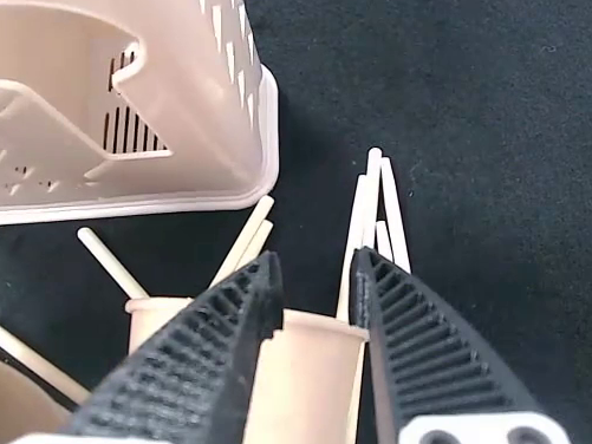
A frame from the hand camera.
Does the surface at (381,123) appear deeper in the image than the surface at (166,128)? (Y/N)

Y

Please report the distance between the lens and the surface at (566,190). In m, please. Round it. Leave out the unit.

0.21

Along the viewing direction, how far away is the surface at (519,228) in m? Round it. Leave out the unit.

0.21

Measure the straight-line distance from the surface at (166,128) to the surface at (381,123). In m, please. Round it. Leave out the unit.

0.10

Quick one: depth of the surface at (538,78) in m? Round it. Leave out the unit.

0.23

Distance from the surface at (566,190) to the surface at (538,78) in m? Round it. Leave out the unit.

0.06

